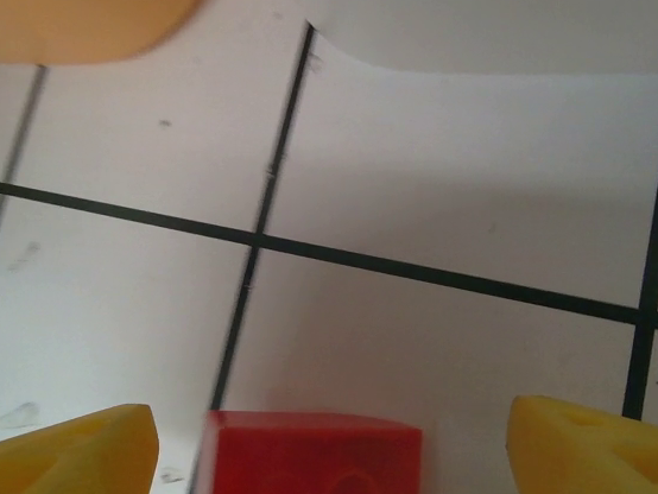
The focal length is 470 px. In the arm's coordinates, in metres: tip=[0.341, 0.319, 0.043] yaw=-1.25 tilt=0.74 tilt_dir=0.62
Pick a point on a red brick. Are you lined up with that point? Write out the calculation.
Red brick: pixel (315, 474)
Spot straight below the gripper: (345, 418)
Error right in the picture ≈ -0.007 m
Error up in the picture ≈ -0.010 m
Picture right, in the arm's axes = (cos(yaw), sin(yaw)) = (cos(-1.25), sin(-1.25)) = (0.315, -0.949)
Picture up, in the arm's axes = (-sin(yaw), cos(yaw)) = (0.949, 0.315)
Move = error right × picture right + error up × picture up = -0.007 × (0.315, -0.949) + (-0.010) × (0.949, 0.315) = (-0.012, 0.003) m
New position = tip + move = (0.341, 0.319) + (-0.012, 0.003) = (0.329, 0.322) m
Length of the move = √((-0.012)² + 0.003²) = 0.012 m
Lined up (within 0.02 m)? 0.012 < 0.02, so yes
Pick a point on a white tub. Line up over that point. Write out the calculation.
White tub: pixel (499, 11)
Spot straight below the gripper: (345, 418)
Error right in the picture ≈ 0.039 m
Error up in the picture ≈ 0.079 m
Picture right, in the arm's axes = (cos(yaw), sin(yaw)) = (cos(-1.25), sin(-1.25)) = (0.315, -0.949)
Picture up, in the arm's axes = (-sin(yaw), cos(yaw)) = (0.949, 0.315)
Move = error right × picture right + error up × picture up = 0.039 × (0.315, -0.949) + 0.079 × (0.949, 0.315) = (0.087, -0.012) m
New position = tip + move = (0.341, 0.319) + (0.087, -0.012) = (0.428, 0.307) m
Length of the move = √(0.087² + (-0.012)²) = 0.088 m
Lined up before moving (within 0.02 m)? 0.088 ≥ 0.02, so no
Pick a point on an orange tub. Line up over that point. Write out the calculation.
Orange tub: pixel (58, 11)
Spot straight below the gripper: (345, 418)
Error right in the picture ≈ -0.069 m
Error up in the picture ≈ 0.105 m
Picture right, in the arm's axes = (cos(yaw), sin(yaw)) = (cos(-1.25), sin(-1.25)) = (0.315, -0.949)
Picture up, in the arm's axes = (-sin(yaw), cos(yaw)) = (0.949, 0.315)
Move = error right × picture right + error up × picture up = -0.069 × (0.315, -0.949) + 0.105 × (0.949, 0.315) = (0.078, 0.099) m
New position = tip + move = (0.341, 0.319) + (0.078, 0.099) = (0.419, 0.418) m
Length of the move = √(0.078² + 0.099²) = 0.126 m
Lined up before moving (within 0.02 m)? 0.126 ≥ 0.02, so no
